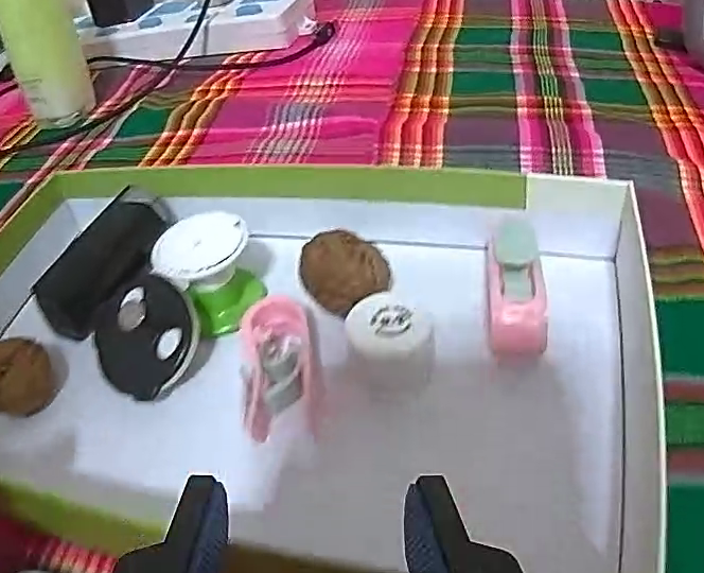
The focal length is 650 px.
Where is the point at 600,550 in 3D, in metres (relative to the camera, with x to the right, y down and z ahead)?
(0.066, 0.068, 0.152)

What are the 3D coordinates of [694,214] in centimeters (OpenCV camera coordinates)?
(14.5, -3.2, 24.9)

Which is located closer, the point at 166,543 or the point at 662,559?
the point at 166,543

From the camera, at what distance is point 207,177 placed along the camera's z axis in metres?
0.25

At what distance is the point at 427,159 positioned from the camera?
0.30 meters

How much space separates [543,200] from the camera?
8.75 inches

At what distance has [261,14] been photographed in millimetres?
423

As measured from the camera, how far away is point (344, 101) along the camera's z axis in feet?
1.17

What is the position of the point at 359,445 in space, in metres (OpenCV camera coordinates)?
(0.003, 0.046, 0.188)

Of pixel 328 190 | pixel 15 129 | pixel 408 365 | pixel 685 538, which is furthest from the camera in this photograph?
pixel 15 129

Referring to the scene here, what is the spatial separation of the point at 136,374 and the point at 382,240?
105 millimetres

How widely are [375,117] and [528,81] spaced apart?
0.10 metres

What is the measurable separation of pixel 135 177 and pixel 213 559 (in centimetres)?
20.0

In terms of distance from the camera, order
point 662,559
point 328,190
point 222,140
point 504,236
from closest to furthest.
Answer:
point 662,559
point 504,236
point 328,190
point 222,140

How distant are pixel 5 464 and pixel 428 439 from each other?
14.2cm

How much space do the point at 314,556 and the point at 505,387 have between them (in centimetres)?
9.2

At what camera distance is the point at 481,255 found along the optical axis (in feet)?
0.79

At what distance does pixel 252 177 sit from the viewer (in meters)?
0.25

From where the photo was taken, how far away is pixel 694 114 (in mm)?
313

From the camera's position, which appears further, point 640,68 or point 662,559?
point 640,68

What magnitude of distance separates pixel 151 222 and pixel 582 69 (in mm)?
268

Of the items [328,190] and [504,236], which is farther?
[328,190]

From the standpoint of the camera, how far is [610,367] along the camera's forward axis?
0.20m
